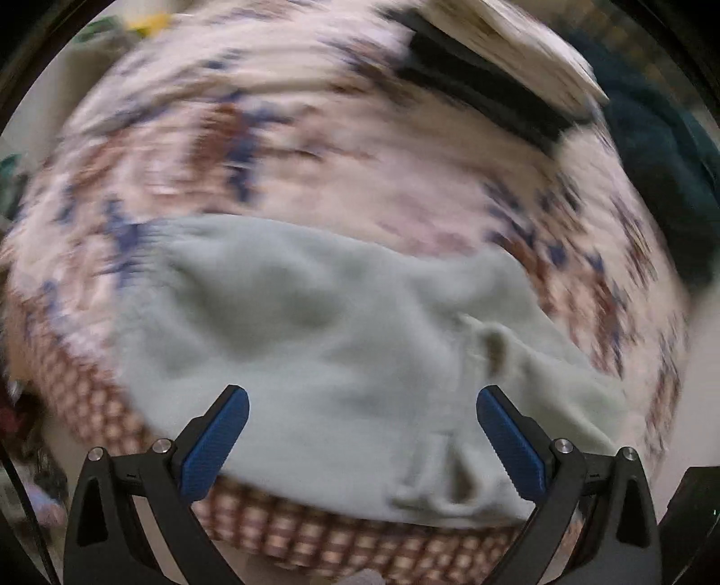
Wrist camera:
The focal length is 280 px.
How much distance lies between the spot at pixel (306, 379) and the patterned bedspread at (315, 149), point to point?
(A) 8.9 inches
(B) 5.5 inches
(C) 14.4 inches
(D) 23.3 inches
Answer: A
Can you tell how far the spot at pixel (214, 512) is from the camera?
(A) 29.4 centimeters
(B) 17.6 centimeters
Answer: B
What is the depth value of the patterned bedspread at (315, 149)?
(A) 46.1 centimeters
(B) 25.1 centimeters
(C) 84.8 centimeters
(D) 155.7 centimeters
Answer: B
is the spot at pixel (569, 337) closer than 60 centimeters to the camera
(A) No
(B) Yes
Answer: B
